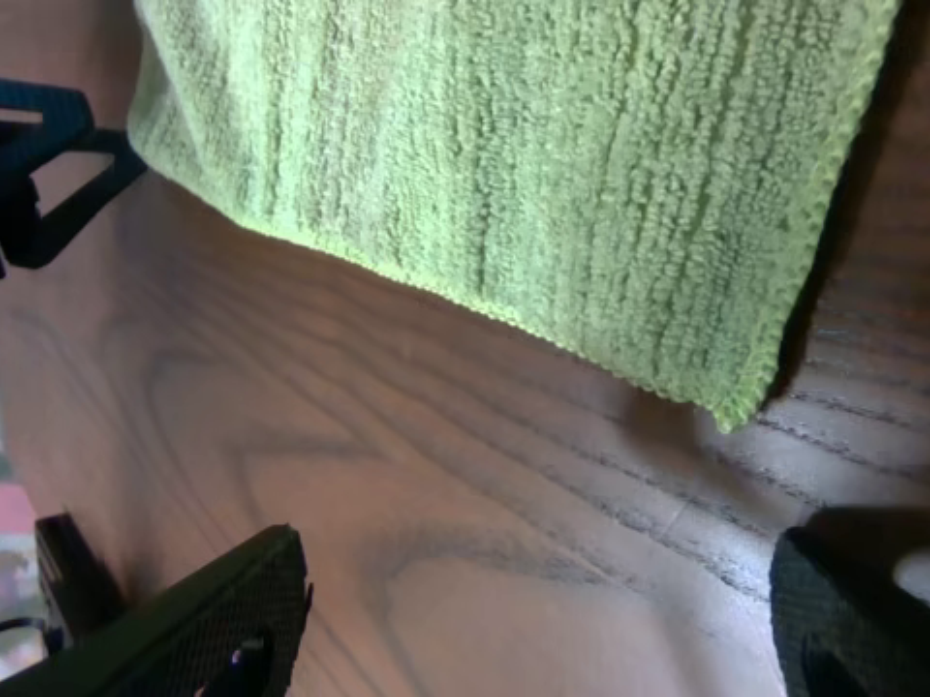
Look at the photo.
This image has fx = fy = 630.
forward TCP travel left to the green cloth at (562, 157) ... 4.4 centimeters
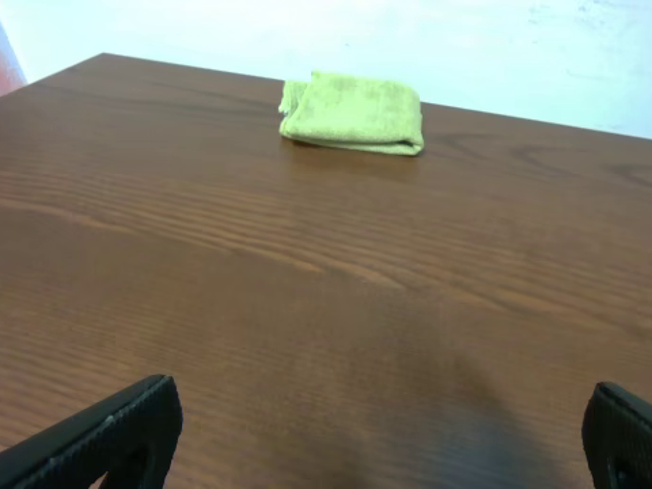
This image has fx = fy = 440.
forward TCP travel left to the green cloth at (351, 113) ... 41.9 centimeters
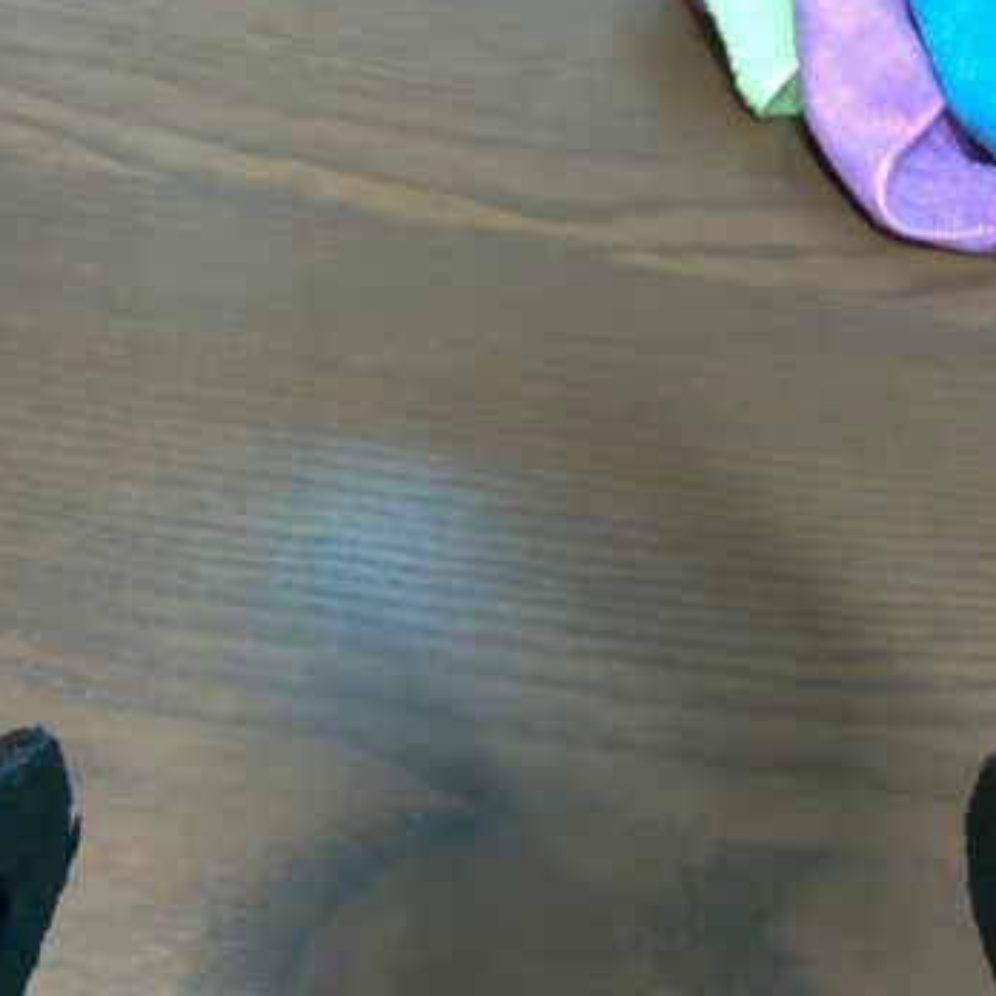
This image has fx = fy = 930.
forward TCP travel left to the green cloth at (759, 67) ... 31.2 centimeters
